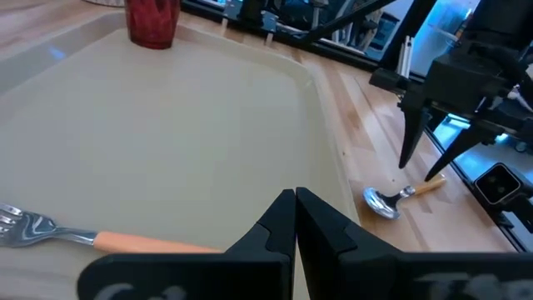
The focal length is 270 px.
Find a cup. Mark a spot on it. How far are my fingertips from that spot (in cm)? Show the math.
Where the fingertips would meet: pixel (294, 200), depth ≈ 11.0 cm
Cup: pixel (152, 15), depth ≈ 37.6 cm
Ahead = object depth - fingertip depth = 37.6 - 11.0 = 26.6 cm
Right of the fingertips ≈ -17.4 cm
Down from the fingertips ≈ -21.3 cm
Distance = √(ahead² + right² + down²) = √(26.6² + (-17.4)² + (-21.3)²) = 38.3 cm
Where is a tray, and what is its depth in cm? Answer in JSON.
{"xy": [160, 140], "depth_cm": 26.9}
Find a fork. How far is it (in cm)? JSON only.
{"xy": [28, 227], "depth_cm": 16.9}
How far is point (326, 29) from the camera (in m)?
0.637
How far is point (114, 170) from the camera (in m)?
0.225
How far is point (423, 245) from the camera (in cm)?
27.4
